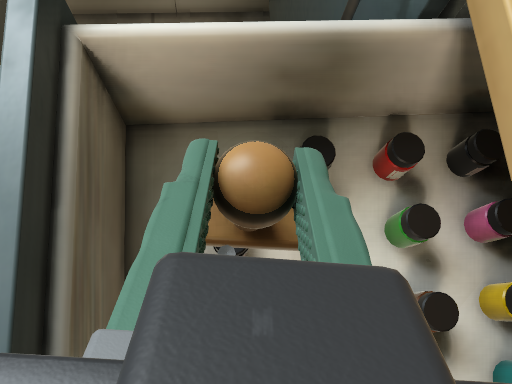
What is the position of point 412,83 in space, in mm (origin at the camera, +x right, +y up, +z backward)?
(131, 91, -347)

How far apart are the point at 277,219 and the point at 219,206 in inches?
0.82

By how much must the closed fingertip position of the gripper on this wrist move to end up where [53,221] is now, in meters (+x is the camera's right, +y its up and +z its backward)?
(-0.110, -0.028, -0.059)

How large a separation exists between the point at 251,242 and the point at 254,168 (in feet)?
0.206

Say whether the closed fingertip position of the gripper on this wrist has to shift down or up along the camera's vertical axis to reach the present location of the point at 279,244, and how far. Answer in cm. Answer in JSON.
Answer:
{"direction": "down", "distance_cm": 3.6}

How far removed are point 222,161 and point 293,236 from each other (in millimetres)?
65

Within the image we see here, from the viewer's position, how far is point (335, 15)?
540 mm

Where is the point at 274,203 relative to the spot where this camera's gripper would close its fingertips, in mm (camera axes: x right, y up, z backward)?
(7, -16, 29)

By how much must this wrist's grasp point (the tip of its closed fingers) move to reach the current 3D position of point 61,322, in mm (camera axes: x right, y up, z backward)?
(-100, -79, -46)

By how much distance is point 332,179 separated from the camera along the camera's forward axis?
1.254 feet

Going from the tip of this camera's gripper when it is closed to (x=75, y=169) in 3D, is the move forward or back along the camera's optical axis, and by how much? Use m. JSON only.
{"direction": "forward", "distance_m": 0.073}

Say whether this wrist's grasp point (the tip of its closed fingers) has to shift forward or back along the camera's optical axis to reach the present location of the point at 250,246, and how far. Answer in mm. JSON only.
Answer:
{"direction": "forward", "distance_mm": 26}

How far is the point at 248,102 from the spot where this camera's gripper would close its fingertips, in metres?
0.200

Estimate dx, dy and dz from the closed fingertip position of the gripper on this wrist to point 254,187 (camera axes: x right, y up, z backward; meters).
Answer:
(0.000, -0.011, 0.032)

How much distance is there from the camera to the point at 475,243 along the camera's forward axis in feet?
1.230

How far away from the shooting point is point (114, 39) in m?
0.264

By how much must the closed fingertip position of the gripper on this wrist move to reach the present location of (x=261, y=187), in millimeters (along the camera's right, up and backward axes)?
(2, -11, 32)

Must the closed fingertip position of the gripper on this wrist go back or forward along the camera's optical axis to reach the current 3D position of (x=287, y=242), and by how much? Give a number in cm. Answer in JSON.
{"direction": "forward", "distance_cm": 2.3}

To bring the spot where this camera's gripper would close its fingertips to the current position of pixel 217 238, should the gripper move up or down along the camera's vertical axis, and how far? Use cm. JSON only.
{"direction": "down", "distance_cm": 3.3}

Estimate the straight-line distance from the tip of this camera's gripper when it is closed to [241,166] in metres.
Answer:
0.030
